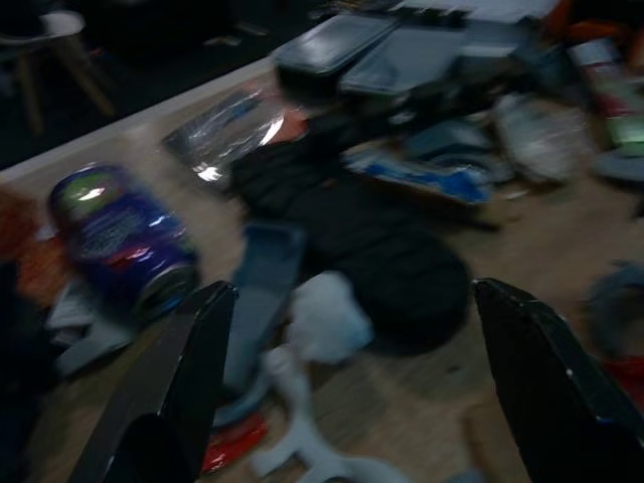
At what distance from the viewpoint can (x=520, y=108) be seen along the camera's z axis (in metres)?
0.38

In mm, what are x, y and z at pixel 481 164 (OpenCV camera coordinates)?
(129, -63, 347)

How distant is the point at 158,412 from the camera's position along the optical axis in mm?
64

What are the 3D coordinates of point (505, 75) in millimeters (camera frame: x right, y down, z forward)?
(168, -155, 392)

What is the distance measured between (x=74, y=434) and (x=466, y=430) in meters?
0.21

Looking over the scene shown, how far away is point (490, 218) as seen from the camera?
0.30 m

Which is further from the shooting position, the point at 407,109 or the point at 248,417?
the point at 407,109

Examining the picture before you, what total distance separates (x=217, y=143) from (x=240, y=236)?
0.363 feet

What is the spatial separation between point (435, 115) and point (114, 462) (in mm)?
359

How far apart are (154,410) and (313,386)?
0.581ft

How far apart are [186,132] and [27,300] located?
0.696 ft

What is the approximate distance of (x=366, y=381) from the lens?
232 mm

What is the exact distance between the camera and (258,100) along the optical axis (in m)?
0.41

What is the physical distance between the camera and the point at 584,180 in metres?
0.33

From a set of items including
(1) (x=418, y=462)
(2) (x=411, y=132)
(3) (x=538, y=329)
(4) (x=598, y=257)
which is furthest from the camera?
(2) (x=411, y=132)

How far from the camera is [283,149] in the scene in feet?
1.07

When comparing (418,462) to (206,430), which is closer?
(206,430)

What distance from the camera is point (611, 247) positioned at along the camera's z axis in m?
0.28

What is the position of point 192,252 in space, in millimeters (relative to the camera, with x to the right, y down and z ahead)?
(-85, 8, 262)

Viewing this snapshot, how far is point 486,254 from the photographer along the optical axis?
11.36 inches

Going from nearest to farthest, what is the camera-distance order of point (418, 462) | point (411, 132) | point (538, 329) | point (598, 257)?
point (538, 329) → point (418, 462) → point (598, 257) → point (411, 132)

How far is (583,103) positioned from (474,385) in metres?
0.32

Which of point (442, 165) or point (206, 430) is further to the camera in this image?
point (442, 165)
